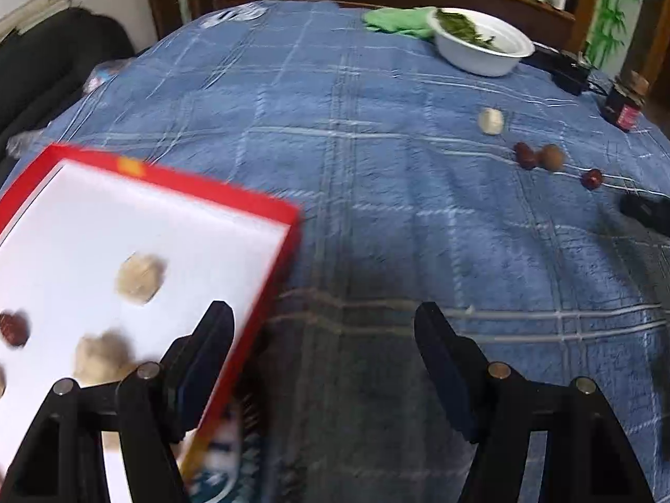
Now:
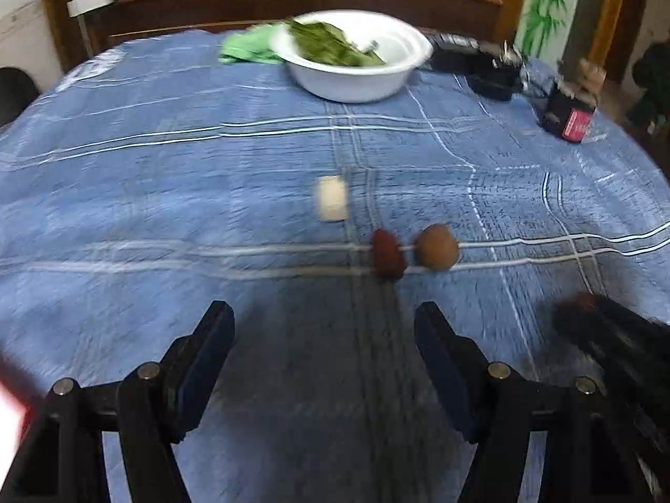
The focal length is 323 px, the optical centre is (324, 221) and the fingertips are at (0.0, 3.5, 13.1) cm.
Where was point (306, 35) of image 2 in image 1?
[447, 21]
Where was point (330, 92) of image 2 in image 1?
[466, 64]
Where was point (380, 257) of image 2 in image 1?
[524, 154]
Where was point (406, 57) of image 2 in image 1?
[516, 50]
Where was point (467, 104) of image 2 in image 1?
[554, 91]
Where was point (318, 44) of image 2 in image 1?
[456, 29]
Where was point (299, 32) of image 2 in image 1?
[442, 18]
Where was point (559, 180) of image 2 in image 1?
[614, 145]
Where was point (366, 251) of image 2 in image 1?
[512, 153]
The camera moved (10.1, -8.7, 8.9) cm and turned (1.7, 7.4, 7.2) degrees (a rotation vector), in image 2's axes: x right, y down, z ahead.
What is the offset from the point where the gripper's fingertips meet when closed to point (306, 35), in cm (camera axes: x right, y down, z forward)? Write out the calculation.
Same point in image 1: (447, 21)
Lens distortion: too large to triangulate
Depth ≈ 27.0 cm
Right of the camera ≈ -1.7 cm
Down from the camera ≈ -17.7 cm
From the fingertips = (right, down, depth) − fingertips = (-1.7, -17.7, 27.0) − (0.0, 3.5, 13.1) = (-1.7, -21.2, 13.9) cm
Would the fingertips close on that exact spot? no
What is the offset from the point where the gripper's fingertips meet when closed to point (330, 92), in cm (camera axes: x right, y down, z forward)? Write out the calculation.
Same point in image 1: (466, 64)
Lens distortion: too large to triangulate
Depth ≈ 26.7 cm
Right of the camera ≈ 0.5 cm
Down from the camera ≈ -11.3 cm
From the fingertips = (right, down, depth) − fingertips = (0.5, -11.3, 26.7) − (0.0, 3.5, 13.1) = (0.5, -14.8, 13.6) cm
Would the fingertips close on that exact spot? no
